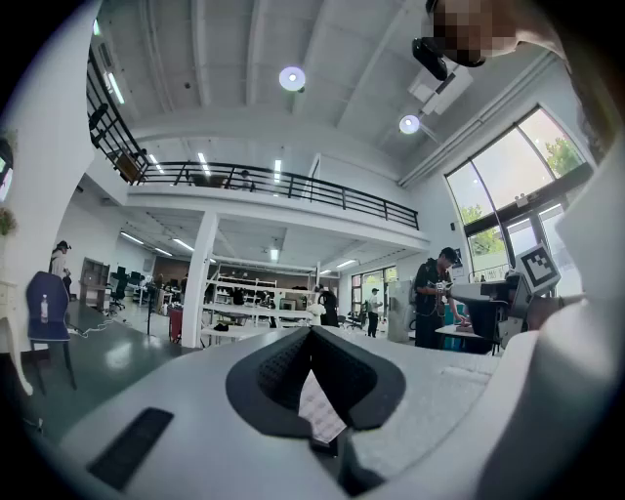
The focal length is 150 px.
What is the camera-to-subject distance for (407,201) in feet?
14.072

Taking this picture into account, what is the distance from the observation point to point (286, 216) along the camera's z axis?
269.7cm

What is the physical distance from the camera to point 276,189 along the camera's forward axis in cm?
317.5

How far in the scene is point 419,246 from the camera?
3418mm

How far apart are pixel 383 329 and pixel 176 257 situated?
373.45 inches

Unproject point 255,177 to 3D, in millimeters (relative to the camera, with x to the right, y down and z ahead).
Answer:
(-1324, -1786, 3223)

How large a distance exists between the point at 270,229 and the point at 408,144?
5.409m

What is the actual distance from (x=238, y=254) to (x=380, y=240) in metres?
5.203

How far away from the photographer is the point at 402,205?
4.168 metres

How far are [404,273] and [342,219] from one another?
2.962 metres

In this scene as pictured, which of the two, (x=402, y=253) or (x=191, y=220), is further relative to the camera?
(x=402, y=253)

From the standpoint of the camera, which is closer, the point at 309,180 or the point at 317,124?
the point at 309,180

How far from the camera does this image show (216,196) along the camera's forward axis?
2.373 metres

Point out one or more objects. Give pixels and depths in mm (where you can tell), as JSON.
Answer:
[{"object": "black balcony rail", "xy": [292, 186], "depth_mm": 3174}, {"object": "round lamp", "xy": [290, 78]}]

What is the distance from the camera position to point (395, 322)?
3.785 metres

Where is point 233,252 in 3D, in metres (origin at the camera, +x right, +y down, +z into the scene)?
(-2.995, 0.055, 5.409)

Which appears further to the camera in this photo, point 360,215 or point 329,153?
point 329,153

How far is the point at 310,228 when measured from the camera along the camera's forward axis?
282.0cm
